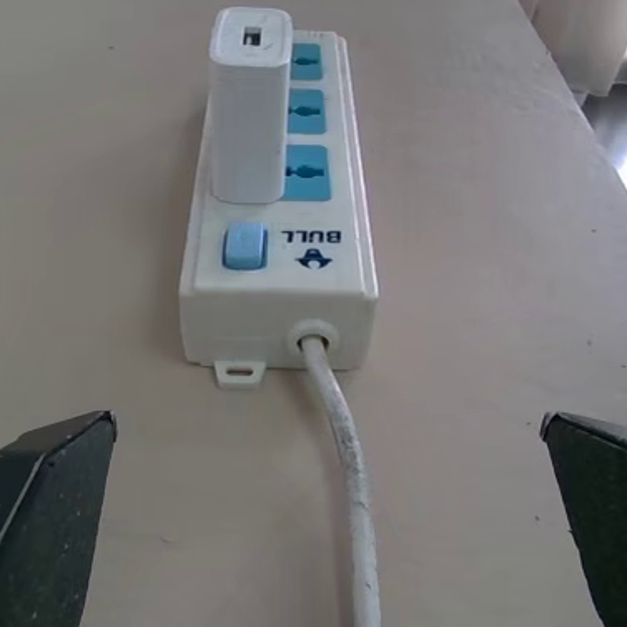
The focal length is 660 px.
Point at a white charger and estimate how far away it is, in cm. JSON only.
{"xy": [245, 102], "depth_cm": 18.3}
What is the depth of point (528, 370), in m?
0.219
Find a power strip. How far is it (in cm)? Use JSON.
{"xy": [313, 300], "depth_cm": 18.7}
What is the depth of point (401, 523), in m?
0.183
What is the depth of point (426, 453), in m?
0.198
